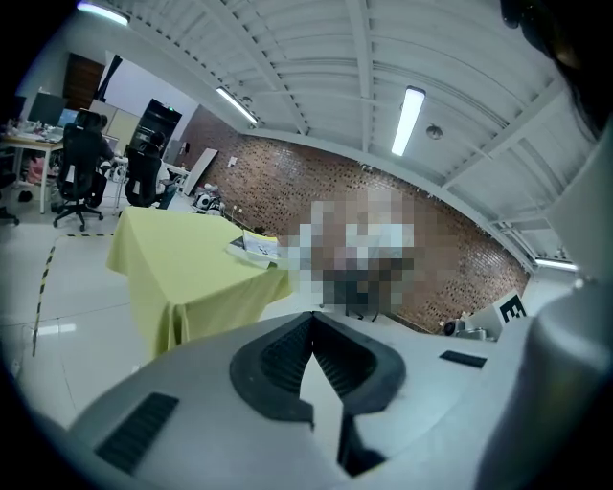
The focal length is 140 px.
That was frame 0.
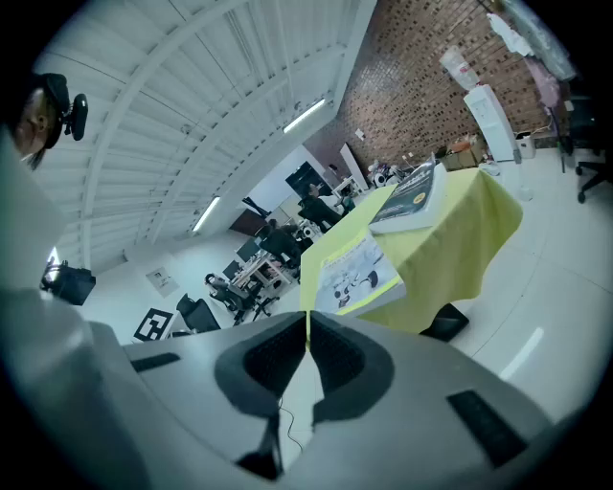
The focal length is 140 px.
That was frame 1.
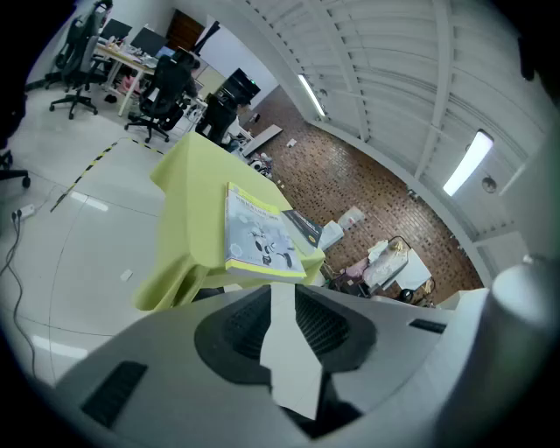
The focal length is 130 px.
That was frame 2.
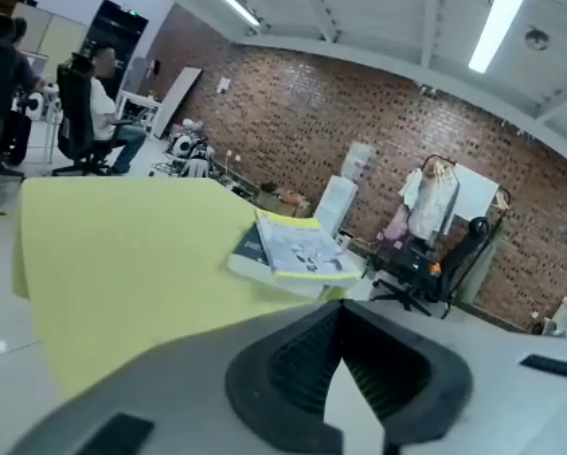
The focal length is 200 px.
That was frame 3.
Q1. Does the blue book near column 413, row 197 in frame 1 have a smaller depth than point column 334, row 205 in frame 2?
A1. Yes.

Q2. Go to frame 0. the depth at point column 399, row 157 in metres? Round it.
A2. 2.4 meters.

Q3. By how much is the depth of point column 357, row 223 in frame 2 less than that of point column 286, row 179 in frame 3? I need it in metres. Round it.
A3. 0.6 meters.

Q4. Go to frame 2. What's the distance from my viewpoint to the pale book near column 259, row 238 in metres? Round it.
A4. 0.3 meters.

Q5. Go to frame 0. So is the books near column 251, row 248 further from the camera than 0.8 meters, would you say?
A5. No.

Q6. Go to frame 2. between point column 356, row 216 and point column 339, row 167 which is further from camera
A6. Point column 339, row 167.

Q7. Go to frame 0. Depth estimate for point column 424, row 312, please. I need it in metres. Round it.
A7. 2.3 meters.

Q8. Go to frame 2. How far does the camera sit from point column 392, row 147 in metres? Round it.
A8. 2.2 meters.

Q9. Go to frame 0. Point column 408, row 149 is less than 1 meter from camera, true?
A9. No.

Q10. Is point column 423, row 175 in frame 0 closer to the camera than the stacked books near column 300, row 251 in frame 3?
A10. No.

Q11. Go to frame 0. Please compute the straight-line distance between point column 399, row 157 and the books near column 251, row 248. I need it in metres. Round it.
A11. 3.4 meters.

